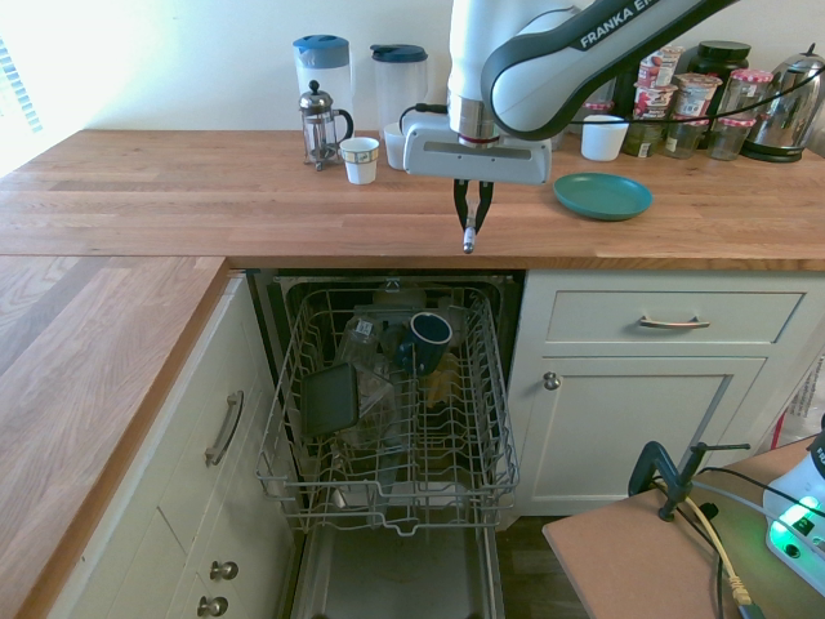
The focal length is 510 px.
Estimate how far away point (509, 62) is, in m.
0.469
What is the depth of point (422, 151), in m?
0.684
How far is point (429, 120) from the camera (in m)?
0.664
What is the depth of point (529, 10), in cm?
52.8
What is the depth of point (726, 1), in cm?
38.8
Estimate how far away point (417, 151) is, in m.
0.685
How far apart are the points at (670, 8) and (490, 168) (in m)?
0.304
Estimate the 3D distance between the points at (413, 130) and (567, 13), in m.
0.227
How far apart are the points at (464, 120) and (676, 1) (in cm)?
26.3
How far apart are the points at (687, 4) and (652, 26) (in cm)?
2.7
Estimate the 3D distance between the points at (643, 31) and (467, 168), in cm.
29.9
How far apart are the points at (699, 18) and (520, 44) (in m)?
0.143
